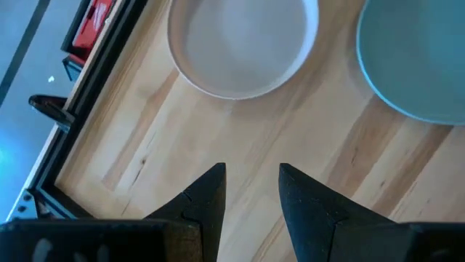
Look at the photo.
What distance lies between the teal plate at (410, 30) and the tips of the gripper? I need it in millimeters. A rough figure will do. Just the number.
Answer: 277
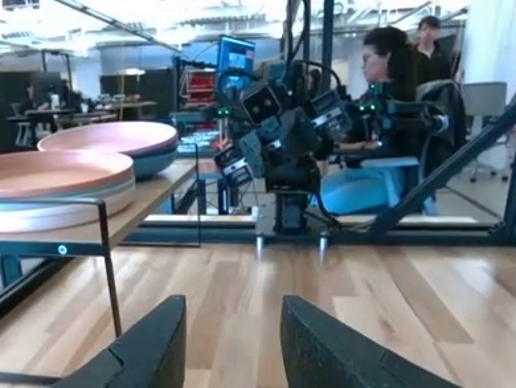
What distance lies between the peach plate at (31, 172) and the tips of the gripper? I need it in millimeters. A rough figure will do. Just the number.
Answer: 442
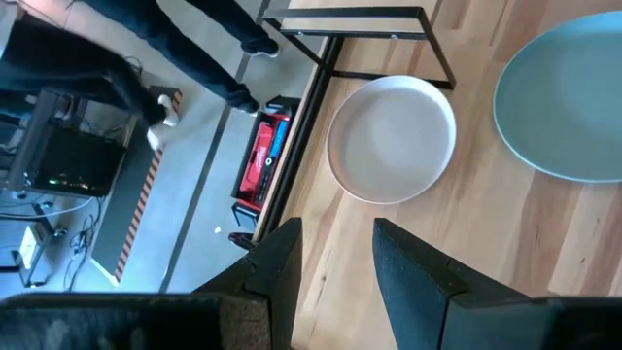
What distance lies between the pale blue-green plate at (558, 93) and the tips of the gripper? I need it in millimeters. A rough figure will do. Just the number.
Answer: 385
